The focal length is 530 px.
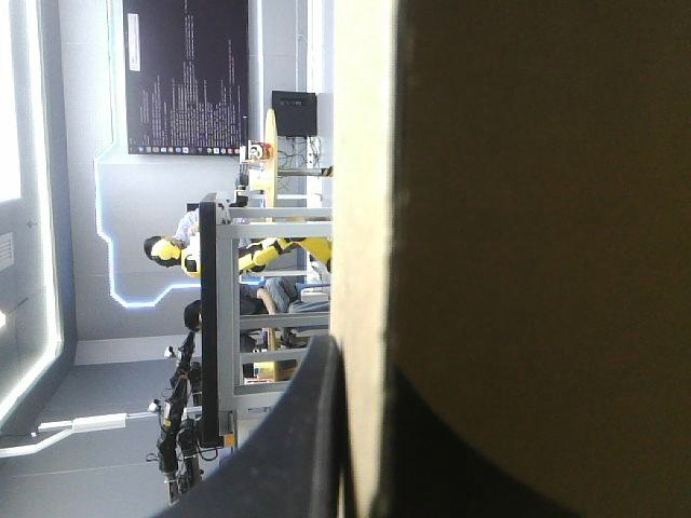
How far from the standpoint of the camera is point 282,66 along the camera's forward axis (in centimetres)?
702.0

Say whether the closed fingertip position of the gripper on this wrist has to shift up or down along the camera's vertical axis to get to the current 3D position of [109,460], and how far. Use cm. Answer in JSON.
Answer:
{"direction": "down", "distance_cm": 205.1}

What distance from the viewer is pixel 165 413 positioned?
6.551 ft

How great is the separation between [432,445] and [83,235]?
7222 millimetres

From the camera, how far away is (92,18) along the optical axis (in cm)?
649.8

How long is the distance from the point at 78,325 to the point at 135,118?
264.7 centimetres

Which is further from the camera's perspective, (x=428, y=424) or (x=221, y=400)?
(x=221, y=400)

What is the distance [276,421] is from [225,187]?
704.4 cm

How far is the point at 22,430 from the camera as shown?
512.3cm

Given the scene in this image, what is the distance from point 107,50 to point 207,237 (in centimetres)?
581.3

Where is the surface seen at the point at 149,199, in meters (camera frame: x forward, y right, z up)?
(6.725, -2.410, 0.420)

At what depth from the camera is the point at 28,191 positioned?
18.882ft

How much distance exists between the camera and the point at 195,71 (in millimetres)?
6782

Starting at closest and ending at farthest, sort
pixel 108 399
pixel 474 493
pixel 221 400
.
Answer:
1. pixel 474 493
2. pixel 221 400
3. pixel 108 399

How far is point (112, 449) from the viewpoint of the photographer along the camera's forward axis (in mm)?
5059

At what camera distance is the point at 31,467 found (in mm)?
4816

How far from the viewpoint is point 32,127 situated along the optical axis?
5.959m

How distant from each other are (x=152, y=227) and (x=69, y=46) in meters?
2.345

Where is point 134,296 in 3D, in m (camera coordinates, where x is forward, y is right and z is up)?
(6.743, -2.604, -0.802)

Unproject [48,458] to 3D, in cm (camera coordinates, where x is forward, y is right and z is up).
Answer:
(495.0, -269.3, -207.3)

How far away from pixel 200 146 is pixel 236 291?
5.370 m

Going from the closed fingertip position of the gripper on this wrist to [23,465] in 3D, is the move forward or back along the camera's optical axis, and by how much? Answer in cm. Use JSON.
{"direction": "forward", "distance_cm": 472.5}

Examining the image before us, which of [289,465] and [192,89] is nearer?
[289,465]

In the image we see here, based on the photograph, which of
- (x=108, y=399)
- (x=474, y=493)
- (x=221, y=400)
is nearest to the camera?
(x=474, y=493)

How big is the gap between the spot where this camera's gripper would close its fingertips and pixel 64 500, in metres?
5.362

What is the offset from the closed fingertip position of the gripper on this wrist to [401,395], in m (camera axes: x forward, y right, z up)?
(-0.034, 0.008, 0.005)

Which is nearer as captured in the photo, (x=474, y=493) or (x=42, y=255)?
(x=474, y=493)
